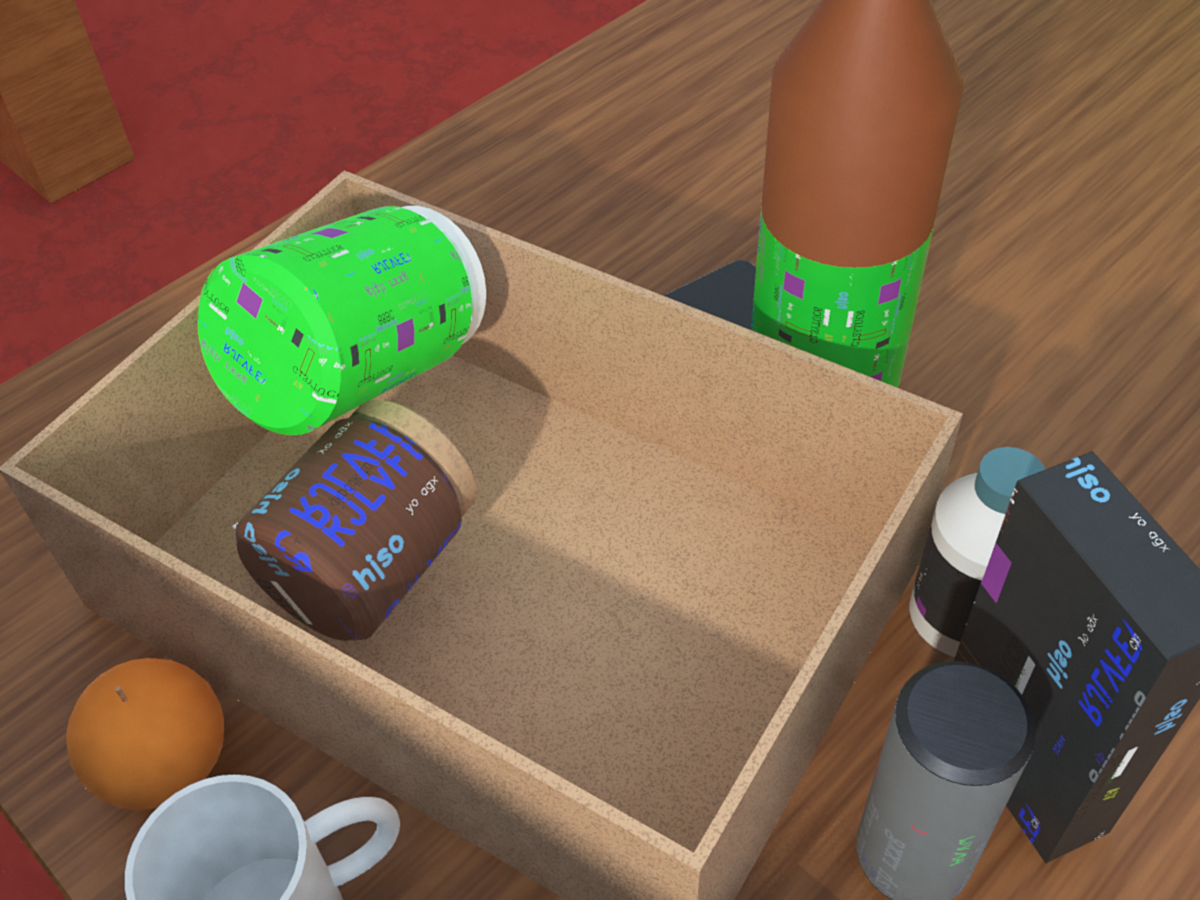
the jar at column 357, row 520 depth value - 59.0 cm
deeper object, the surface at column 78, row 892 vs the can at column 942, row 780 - the surface at column 78, row 892
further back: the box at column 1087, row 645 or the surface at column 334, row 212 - the surface at column 334, row 212
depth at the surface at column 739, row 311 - 81.3 cm
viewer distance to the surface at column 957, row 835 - 50.8 cm
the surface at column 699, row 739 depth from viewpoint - 62.7 cm
